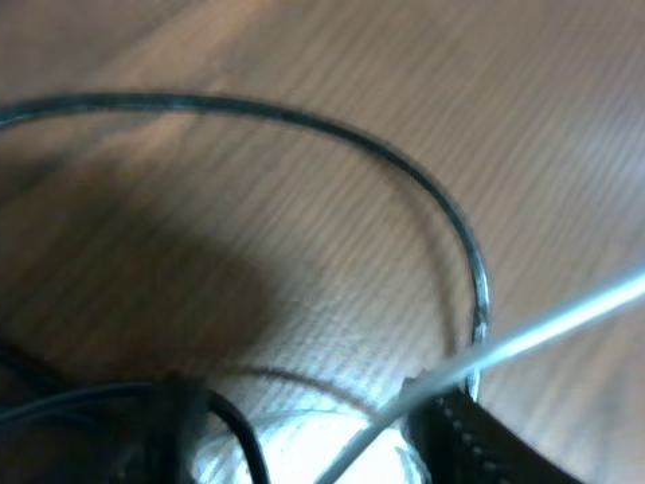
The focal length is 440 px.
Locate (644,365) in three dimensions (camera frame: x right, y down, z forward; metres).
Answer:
(0.132, 0.051, 0.183)

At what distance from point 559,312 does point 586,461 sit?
0.187ft

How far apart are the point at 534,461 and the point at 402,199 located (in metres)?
0.096

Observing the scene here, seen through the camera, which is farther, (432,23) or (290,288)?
(432,23)

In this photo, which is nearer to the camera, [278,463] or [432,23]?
[278,463]

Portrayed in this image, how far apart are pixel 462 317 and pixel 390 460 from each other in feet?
0.172

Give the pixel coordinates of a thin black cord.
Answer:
(208, 100)

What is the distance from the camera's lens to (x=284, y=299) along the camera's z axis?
130 millimetres

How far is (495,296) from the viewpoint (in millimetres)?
158

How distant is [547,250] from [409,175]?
2.57 inches

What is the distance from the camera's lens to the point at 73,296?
0.357ft

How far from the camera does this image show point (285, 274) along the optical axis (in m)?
0.130

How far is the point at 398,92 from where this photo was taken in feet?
0.494

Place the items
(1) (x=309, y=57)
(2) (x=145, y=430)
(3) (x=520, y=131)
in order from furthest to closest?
(3) (x=520, y=131) > (1) (x=309, y=57) > (2) (x=145, y=430)

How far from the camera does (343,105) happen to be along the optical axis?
0.142 metres

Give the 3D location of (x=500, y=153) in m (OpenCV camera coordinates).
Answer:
(0.066, -0.033, 0.165)

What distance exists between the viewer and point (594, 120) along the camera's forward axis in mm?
185

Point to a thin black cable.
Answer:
(274, 114)

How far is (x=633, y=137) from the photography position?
0.193 m
